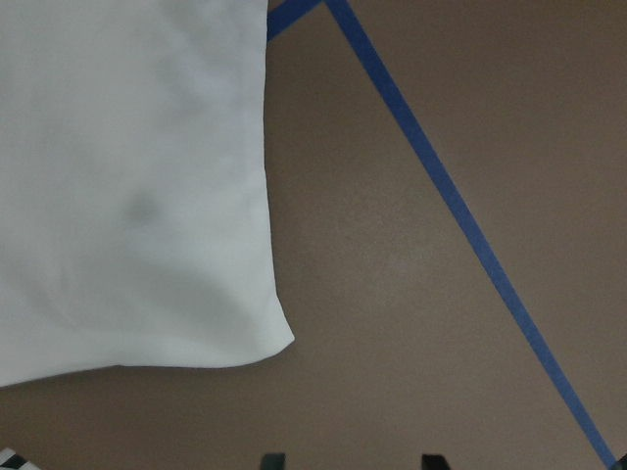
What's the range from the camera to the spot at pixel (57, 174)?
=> 0.200 metres
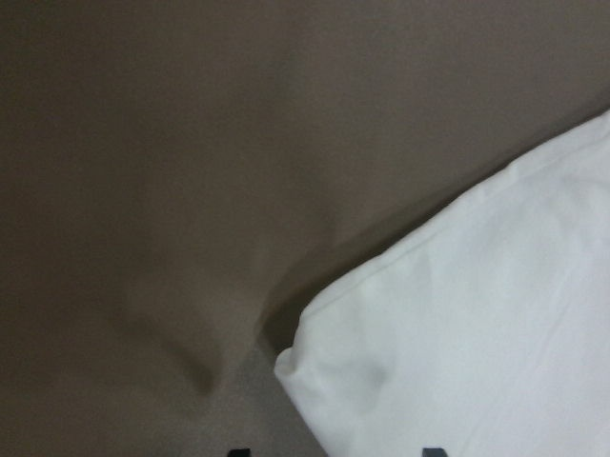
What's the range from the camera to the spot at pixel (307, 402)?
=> 0.166 metres
